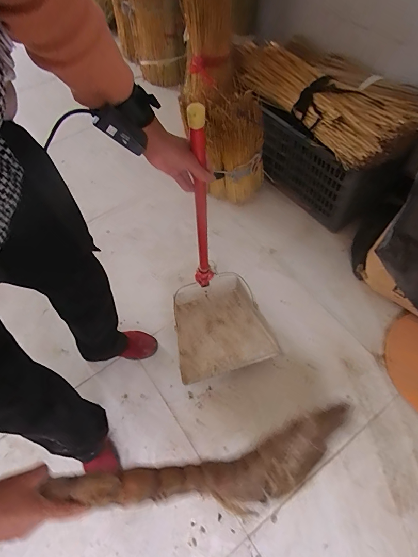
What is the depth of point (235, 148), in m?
1.086
